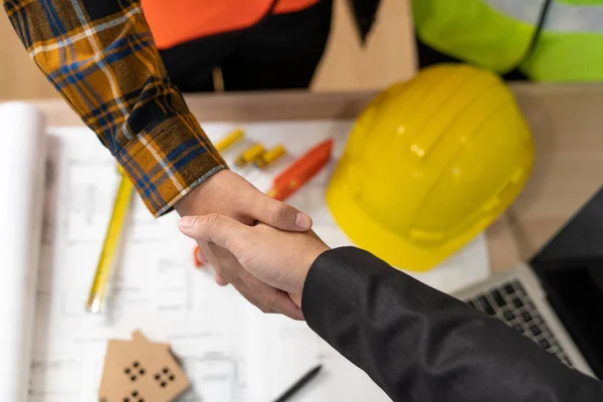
Quick sanity check: the yellow hard hat more than 50 cm out from the camera?
A: No
B: Yes
B
In terms of distance to the camera, which is greater: the surface at (455, 266) or the shirt cuff seen at (169, 162)?
A: the shirt cuff seen at (169, 162)
B: the surface at (455, 266)
B
What's the range from the camera to the hard hat brim?
A: 106 cm
B: 153 cm
A
Please determine whether the laptop keyboard is closer to the camera than the surface at (353, 293).
A: Yes
B: No
B
Looking at this photo, what's the depth of the surface at (127, 112)?
A: 48 cm
B: 166 cm
C: 89 cm
D: 26 cm
C
